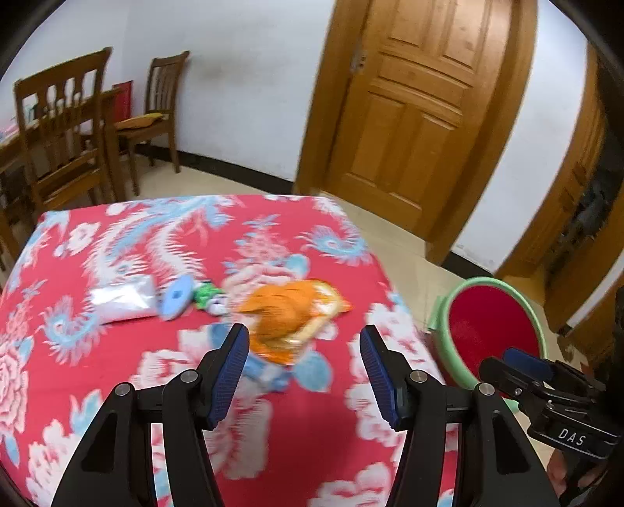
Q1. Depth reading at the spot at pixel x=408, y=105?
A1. 103.0 cm

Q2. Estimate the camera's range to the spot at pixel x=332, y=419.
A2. 16.3 cm

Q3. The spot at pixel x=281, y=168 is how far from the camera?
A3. 135.4 cm

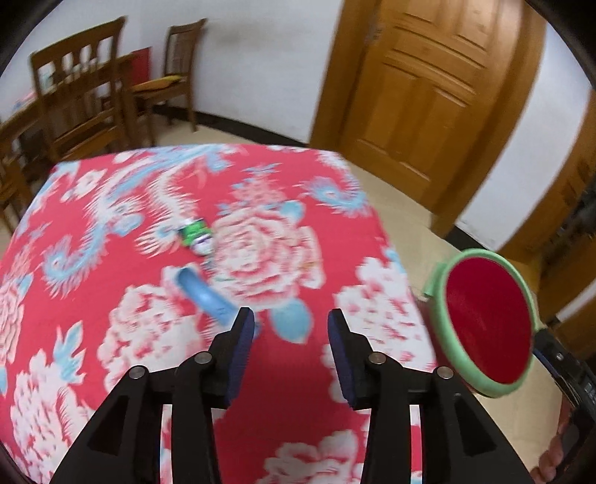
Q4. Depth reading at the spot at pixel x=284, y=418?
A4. 13.1 cm

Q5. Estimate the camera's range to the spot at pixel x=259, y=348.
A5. 16.0 cm

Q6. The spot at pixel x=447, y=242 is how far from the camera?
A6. 116.2 cm

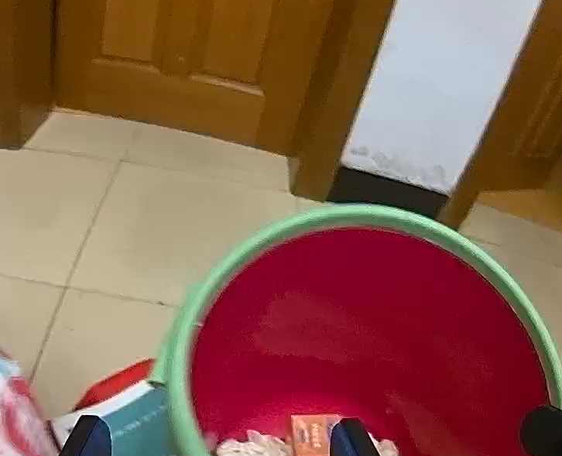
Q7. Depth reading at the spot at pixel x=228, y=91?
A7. 139.4 cm

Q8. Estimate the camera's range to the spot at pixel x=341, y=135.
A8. 123.4 cm

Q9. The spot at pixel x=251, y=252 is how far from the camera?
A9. 30.2 cm

